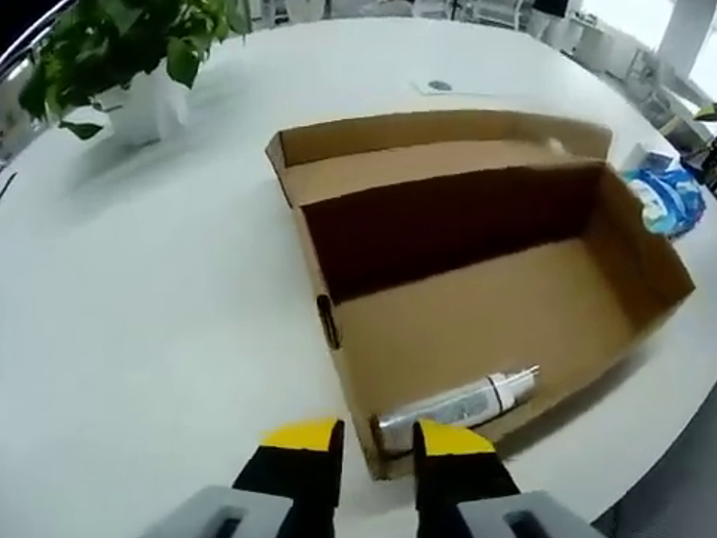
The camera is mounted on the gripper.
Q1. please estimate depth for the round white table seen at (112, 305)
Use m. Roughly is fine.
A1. 0.25 meters

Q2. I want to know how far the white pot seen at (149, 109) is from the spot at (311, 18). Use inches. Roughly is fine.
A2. 98 inches

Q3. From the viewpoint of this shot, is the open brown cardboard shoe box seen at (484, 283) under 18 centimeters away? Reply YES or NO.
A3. NO

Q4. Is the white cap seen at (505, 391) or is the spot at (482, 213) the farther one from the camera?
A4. The spot at (482, 213)

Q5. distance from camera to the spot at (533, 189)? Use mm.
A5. 230 millimeters

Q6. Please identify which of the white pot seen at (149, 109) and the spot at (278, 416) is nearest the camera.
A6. The spot at (278, 416)

